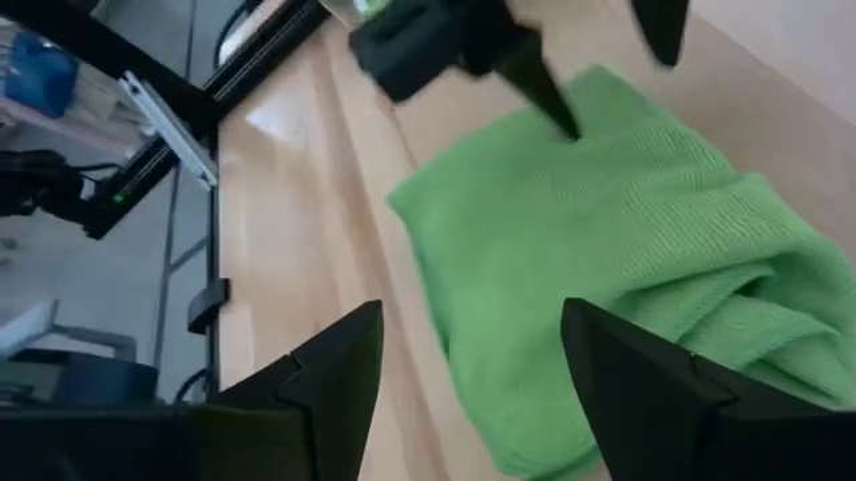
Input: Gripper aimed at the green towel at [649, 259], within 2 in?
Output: No
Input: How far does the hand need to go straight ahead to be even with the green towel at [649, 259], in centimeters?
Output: That'd be 7.0 cm.
